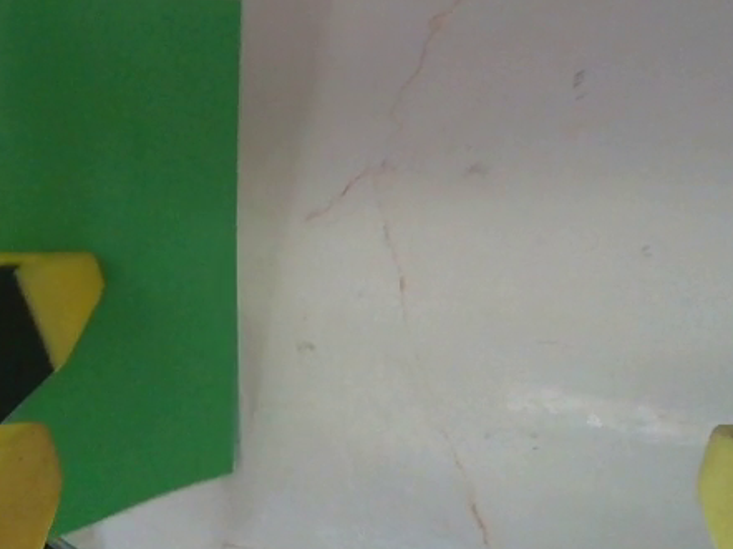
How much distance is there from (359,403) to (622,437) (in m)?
0.093

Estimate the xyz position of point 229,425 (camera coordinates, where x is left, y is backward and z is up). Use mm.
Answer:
(59, -287, -65)

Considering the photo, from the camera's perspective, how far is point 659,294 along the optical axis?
145 millimetres

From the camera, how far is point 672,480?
0.510 feet

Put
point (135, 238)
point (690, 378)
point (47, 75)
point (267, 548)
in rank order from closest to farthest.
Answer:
point (690, 378) < point (47, 75) < point (135, 238) < point (267, 548)

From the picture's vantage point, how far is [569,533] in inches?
7.10

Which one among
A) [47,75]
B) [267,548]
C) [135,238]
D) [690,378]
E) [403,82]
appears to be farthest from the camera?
[267,548]

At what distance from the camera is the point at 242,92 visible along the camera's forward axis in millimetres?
226

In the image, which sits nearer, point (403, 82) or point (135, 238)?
point (403, 82)

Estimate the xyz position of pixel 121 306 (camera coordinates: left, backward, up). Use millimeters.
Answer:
(90, -241, -11)

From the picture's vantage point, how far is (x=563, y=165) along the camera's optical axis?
152 mm

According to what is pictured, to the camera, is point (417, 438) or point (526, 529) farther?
point (417, 438)

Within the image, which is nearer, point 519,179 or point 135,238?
point 519,179

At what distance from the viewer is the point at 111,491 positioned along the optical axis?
261 mm

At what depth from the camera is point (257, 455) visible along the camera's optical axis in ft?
0.926

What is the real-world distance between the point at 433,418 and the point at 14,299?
13.1 cm

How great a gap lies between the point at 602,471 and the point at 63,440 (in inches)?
7.32

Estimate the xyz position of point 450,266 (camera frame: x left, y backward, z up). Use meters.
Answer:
(-0.024, -0.184, 0.003)

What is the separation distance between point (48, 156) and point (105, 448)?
11.3 centimetres

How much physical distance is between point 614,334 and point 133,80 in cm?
17.1

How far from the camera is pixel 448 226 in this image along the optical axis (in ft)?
0.591

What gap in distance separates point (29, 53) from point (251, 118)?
0.238 feet

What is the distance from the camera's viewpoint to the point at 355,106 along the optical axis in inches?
7.55
